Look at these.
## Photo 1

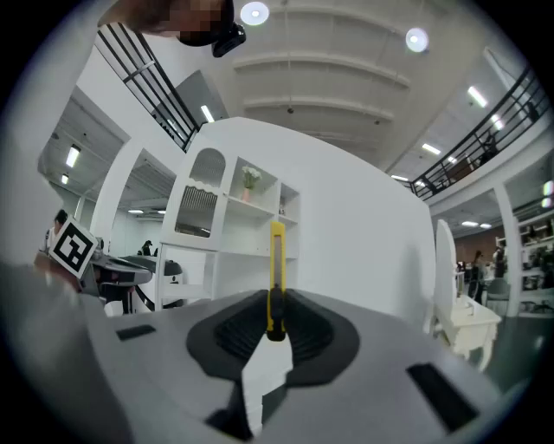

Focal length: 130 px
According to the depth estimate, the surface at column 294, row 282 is 42.8 inches from the camera.
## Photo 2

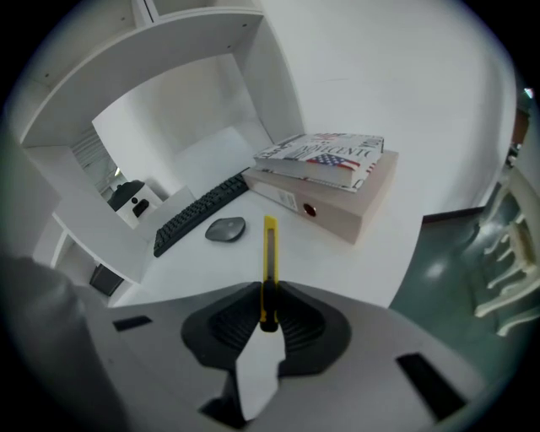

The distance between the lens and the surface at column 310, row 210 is 7.8 inches.
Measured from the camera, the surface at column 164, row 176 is 35.0 inches away.
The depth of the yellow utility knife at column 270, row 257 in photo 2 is 4.4 inches.
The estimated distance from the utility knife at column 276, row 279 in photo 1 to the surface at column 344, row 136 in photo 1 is 224.6 inches.
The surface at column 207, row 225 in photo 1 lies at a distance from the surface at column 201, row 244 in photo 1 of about 4.1 inches.
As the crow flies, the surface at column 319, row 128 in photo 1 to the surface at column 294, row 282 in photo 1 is 200.8 inches.
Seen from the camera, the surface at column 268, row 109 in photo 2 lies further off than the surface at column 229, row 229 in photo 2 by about 6.6 inches.
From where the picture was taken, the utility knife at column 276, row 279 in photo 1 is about 4.3 inches away.
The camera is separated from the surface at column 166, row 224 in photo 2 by 14.7 inches.
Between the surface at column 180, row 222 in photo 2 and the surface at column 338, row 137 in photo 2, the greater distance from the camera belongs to the surface at column 180, row 222 in photo 2.
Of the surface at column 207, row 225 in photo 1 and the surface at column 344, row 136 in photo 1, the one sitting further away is the surface at column 344, row 136 in photo 1.
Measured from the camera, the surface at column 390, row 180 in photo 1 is 59.3 inches away.
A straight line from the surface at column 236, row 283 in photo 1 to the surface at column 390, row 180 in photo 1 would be 95.8 inches long.
